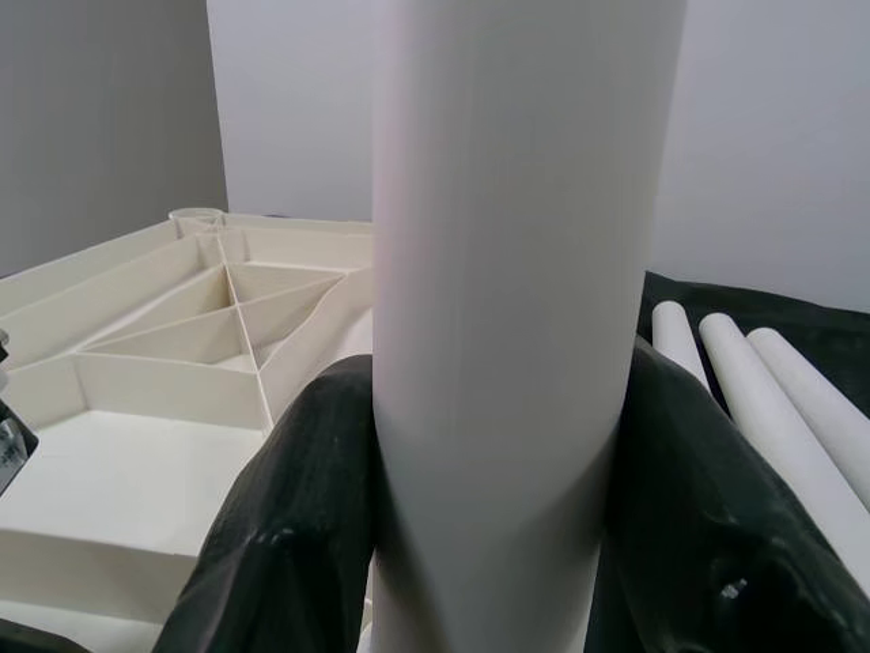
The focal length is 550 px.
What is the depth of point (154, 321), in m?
0.341
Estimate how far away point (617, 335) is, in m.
0.064
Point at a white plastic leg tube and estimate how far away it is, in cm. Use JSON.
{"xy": [521, 109], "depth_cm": 5.5}
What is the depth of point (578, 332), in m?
0.061
